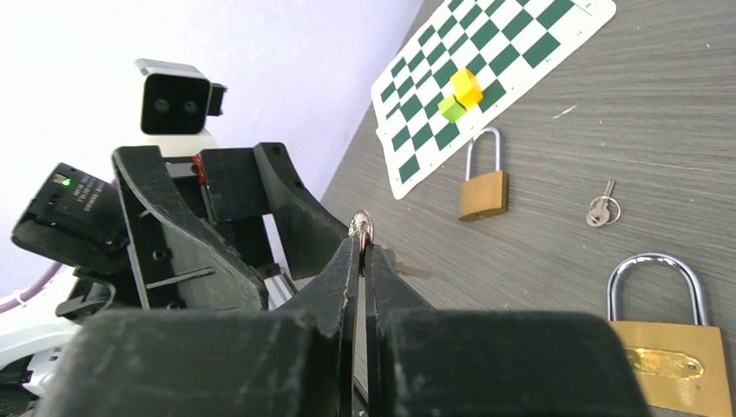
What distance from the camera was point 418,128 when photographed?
0.567 meters

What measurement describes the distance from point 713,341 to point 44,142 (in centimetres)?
80.9

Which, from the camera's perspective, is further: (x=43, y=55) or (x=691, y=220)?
(x=43, y=55)

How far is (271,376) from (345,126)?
783mm

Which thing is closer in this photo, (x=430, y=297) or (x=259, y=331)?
(x=259, y=331)

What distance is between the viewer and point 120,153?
0.645 ft

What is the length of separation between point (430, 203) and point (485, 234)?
10.5 centimetres

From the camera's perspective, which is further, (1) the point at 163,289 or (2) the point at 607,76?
(2) the point at 607,76

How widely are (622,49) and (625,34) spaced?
0.018 metres

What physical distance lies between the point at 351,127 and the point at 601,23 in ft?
1.643

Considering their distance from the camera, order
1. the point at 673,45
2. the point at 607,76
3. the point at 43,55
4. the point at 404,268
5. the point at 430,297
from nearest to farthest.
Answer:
the point at 673,45 → the point at 607,76 → the point at 430,297 → the point at 404,268 → the point at 43,55

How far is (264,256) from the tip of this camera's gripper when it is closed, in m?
0.142

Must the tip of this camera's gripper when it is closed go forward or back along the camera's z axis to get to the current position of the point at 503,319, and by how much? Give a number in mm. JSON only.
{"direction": "back", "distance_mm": 115}

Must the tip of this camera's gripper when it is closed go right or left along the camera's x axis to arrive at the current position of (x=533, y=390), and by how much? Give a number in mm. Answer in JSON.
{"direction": "right", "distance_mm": 16}

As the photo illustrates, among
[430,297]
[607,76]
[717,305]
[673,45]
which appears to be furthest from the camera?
[430,297]

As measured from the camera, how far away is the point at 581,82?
0.376 meters

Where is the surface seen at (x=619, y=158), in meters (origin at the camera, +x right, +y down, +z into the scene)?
(0.212, -0.044, 0.316)

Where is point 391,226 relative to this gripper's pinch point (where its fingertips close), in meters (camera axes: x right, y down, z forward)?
(0.033, 0.006, 0.378)

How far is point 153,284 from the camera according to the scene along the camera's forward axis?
0.194 metres

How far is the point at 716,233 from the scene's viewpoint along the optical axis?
24.7 cm

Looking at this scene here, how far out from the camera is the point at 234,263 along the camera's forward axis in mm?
171

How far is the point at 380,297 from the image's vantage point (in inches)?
3.54

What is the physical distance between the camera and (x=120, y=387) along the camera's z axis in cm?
3.0

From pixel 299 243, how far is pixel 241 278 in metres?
0.084

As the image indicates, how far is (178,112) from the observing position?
9.67 inches

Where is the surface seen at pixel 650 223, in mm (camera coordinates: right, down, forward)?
(210, 10, 279)

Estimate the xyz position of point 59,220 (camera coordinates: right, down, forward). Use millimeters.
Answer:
(-206, 7, 246)
